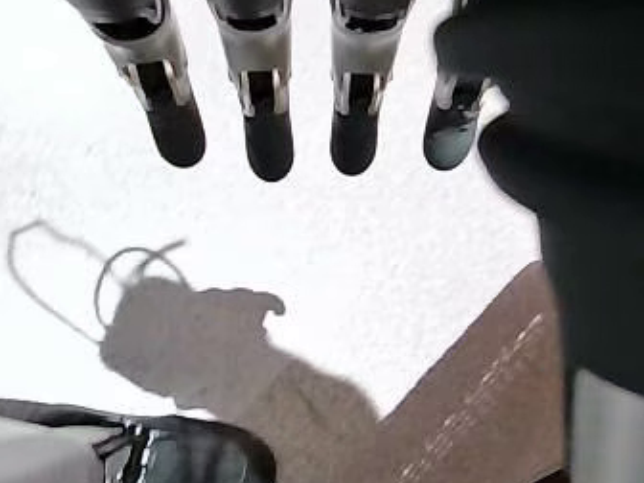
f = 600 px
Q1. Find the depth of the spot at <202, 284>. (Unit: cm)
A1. 49.3 centimetres.

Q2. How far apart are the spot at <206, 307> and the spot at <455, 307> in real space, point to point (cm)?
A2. 22.0 centimetres.

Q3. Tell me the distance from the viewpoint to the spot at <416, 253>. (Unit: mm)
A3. 542 millimetres.

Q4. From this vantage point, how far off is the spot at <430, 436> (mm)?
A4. 510 millimetres.

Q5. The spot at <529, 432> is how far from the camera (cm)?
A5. 53.2 centimetres.

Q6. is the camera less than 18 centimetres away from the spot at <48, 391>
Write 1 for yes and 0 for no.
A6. 0

